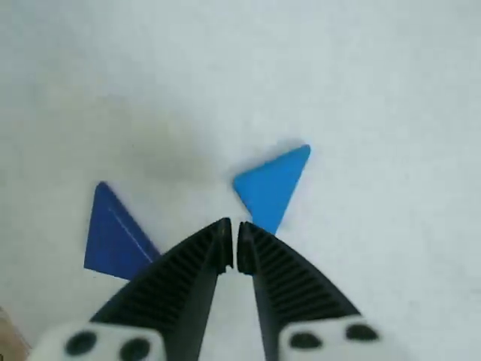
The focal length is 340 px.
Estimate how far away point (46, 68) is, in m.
0.126
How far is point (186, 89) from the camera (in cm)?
12.6
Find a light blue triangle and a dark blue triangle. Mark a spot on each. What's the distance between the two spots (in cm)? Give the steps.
Light blue triangle: pixel (271, 184), depth ≈ 13.8 cm
Dark blue triangle: pixel (113, 236), depth ≈ 15.1 cm
Gap in the image plane ≈ 7.4 cm
Depth gap = 15.1 - 13.8 = 1.3 cm
Straight-line distance = √(gap in the image plane² + depth gap²) = √(7.4² + 1.3²) = 7.5 cm
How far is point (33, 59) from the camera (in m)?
0.125
